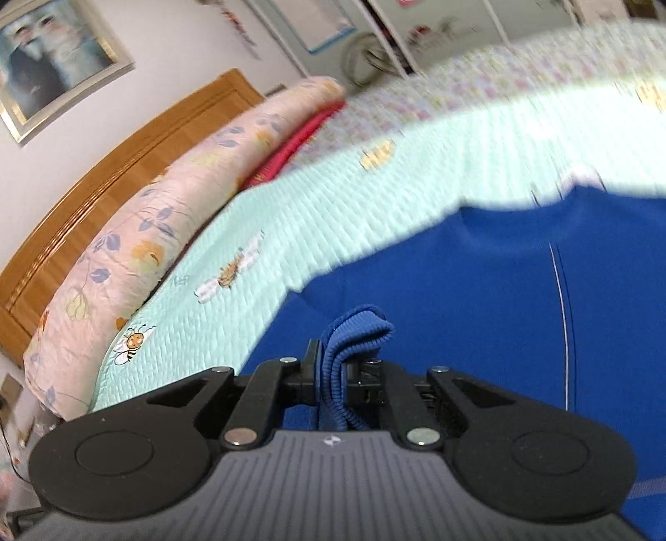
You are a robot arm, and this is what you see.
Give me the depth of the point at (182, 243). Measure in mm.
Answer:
800 millimetres
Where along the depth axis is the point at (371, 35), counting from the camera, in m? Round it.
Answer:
1.69 metres
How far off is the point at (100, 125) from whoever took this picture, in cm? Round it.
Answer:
103 centimetres
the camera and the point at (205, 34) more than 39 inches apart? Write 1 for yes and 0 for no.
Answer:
1
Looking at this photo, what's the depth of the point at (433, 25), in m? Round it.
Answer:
1.47 metres
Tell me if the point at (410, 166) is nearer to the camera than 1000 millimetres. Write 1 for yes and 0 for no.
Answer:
1
